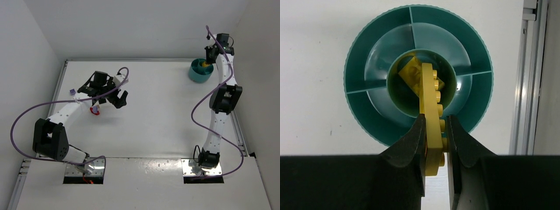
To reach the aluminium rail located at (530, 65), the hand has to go right.
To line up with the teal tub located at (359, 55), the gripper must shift left.
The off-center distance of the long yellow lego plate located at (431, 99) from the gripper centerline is 0.4 centimeters left.
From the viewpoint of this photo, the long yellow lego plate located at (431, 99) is 14.4 centimeters away.
